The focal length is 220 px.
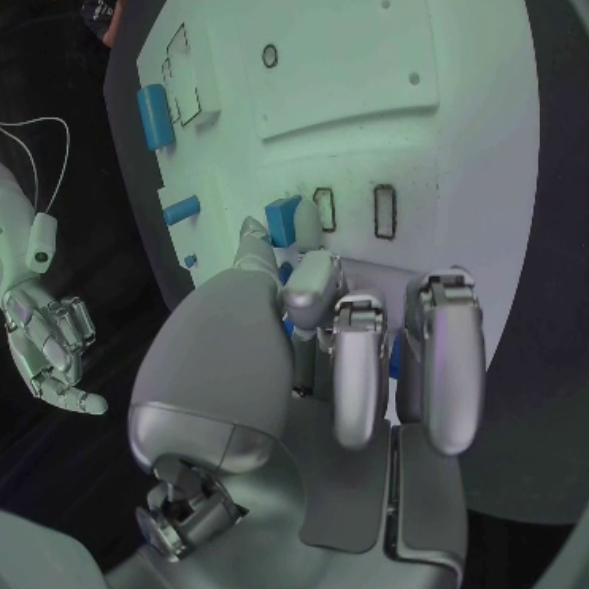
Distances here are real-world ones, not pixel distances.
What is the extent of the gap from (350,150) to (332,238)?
0.154 ft

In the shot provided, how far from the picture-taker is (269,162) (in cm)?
14.6

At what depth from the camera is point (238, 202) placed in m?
0.185

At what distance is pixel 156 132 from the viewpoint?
0.180m

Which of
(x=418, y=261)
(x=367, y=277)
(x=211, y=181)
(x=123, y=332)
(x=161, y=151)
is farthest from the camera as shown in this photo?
(x=123, y=332)

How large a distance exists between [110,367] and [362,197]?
1.075 m

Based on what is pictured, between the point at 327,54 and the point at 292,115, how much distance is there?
3.7cm

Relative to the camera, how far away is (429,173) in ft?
0.299

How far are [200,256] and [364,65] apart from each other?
23.7 centimetres

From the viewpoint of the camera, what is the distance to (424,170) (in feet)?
0.299

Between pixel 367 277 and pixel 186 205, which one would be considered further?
pixel 186 205

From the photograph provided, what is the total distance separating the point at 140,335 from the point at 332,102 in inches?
43.17

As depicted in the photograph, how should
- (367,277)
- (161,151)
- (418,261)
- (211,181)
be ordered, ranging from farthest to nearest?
1. (161,151)
2. (211,181)
3. (367,277)
4. (418,261)

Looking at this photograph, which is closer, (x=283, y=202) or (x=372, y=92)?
(x=372, y=92)

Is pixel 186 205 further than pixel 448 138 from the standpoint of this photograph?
Yes

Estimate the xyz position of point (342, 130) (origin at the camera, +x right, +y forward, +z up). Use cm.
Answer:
(2.8, 10.8, 7.4)

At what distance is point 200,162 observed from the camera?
19.4 cm

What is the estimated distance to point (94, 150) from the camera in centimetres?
51.7

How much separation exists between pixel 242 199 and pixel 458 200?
0.163 m

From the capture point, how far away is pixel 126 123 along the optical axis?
0.301 m

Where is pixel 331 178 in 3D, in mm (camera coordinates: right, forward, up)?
(22, 120, 55)

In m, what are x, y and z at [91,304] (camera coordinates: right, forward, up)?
(-0.857, 0.666, -0.055)

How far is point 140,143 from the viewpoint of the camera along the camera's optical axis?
0.286 meters
